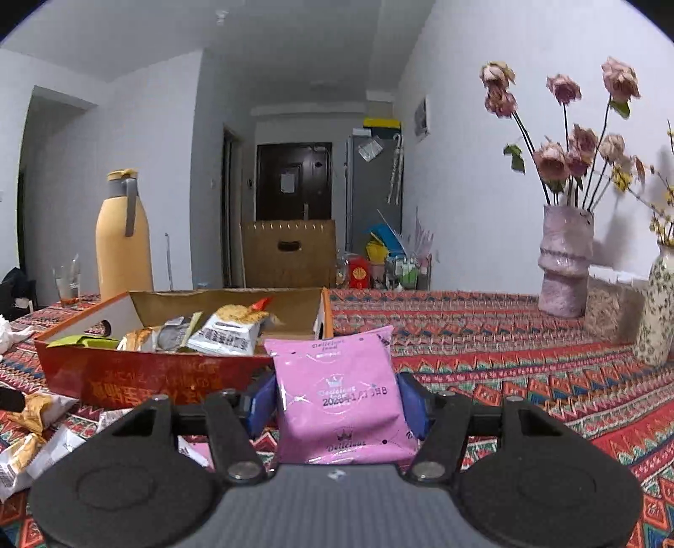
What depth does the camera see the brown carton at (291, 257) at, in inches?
48.6
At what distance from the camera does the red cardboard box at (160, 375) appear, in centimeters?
22.7
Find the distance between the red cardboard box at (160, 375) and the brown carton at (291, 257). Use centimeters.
103.9
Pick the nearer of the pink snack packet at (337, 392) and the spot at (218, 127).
pink snack packet at (337, 392)
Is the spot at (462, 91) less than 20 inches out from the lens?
nope
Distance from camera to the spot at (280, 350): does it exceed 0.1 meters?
yep
